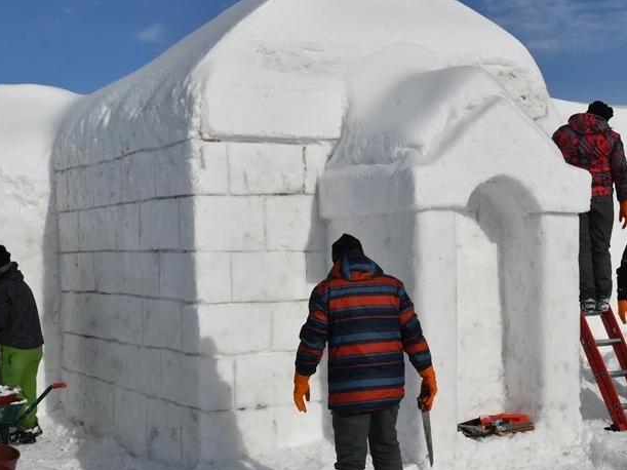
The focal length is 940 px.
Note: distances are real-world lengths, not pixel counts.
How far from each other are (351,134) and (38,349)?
3498mm

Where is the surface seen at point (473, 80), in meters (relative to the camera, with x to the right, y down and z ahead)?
(1.10, -1.06, 6.48)

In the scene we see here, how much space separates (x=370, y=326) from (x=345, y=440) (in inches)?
23.9

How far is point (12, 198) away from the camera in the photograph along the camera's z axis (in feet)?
29.1

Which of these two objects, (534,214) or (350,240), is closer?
(350,240)

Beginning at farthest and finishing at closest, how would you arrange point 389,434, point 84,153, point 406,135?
point 84,153
point 406,135
point 389,434

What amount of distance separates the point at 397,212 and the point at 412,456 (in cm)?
154

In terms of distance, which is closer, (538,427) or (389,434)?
(389,434)

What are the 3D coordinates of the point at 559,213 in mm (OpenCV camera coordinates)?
(1703, -145, 6467)

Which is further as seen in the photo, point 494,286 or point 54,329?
point 54,329

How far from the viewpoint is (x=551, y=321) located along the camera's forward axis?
639 centimetres

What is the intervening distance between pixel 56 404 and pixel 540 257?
15.8ft

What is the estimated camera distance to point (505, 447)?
6126mm

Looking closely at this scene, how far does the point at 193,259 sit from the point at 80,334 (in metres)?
2.49

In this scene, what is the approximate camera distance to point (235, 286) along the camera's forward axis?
6.50 meters

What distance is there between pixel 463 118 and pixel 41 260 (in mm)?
4565

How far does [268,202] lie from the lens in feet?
21.8

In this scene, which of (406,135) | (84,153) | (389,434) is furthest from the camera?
(84,153)

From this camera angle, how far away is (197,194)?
21.0 ft

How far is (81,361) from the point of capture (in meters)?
8.40

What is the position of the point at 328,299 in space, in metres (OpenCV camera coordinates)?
(0.08, 0.33, 4.89)

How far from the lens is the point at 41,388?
879 cm

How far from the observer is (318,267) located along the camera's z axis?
678 cm
